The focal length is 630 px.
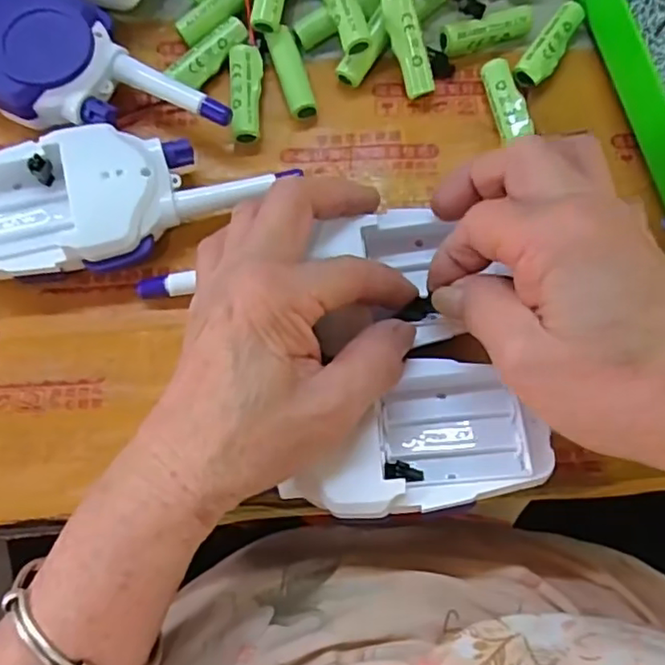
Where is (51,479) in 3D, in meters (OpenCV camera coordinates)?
(-0.128, 0.067, 0.286)

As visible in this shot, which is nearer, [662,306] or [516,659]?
[662,306]

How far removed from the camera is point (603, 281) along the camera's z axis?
19.0 cm

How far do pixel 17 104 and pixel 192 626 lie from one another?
10.03 inches

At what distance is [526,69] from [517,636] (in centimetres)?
26.6

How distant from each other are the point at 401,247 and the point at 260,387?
116 mm

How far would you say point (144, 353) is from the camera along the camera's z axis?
0.980 feet

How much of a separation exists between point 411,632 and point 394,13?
287 millimetres

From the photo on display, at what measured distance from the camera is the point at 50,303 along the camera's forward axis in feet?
0.982

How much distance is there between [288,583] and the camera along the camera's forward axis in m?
0.290

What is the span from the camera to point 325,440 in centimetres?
23.0

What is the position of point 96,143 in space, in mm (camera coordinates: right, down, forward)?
(-106, -85, 284)

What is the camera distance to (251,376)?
0.706 feet

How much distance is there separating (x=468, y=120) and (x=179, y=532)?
24.5 cm

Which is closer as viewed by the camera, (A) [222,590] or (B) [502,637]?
(B) [502,637]

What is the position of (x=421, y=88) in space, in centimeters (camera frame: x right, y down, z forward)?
(4.5, -12.5, 32.2)

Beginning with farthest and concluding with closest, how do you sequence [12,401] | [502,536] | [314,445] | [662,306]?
[502,536] > [12,401] > [314,445] > [662,306]

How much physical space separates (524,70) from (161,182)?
0.192m

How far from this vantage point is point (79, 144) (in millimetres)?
283

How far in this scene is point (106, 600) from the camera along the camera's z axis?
0.211m

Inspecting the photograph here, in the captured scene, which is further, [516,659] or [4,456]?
[4,456]

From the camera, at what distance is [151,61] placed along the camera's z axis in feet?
1.081

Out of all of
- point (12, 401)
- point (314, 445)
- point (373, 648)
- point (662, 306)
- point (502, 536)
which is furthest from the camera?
point (502, 536)
